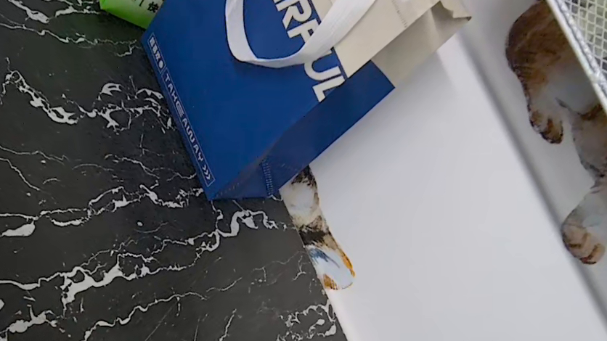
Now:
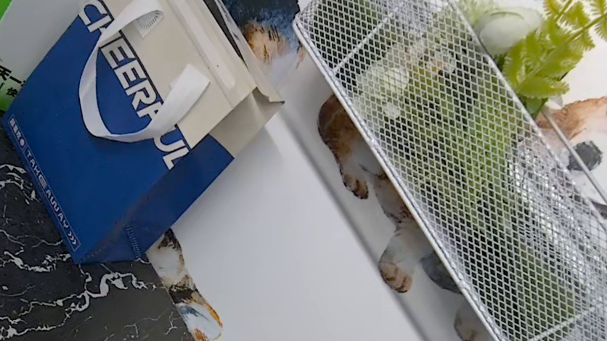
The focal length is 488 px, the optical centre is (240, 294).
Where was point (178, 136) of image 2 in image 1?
[333, 62]
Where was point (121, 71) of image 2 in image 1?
out of view
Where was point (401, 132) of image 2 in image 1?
out of view
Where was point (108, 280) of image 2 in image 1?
[239, 218]
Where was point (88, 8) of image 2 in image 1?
out of view
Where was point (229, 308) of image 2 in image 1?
[364, 257]
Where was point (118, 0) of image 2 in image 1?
out of view
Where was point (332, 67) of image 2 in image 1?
out of view
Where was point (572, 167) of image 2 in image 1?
out of view
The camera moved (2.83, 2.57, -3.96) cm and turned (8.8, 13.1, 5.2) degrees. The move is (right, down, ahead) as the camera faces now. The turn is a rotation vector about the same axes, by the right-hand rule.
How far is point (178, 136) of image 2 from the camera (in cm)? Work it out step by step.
In image 1: (333, 62)
Lens distortion: small, but non-square pixels can throw off triangulation
Depth ≈ 47.9 cm
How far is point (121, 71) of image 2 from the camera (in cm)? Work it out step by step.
In image 1: out of view, so can't triangulate
Depth ≈ 50.3 cm
